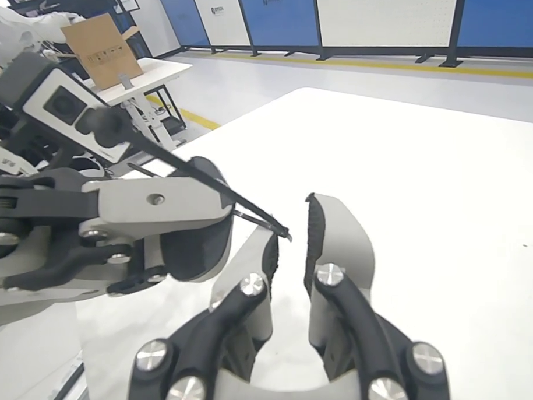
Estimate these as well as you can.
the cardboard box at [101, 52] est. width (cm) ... 23.0
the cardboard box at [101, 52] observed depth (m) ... 1.231
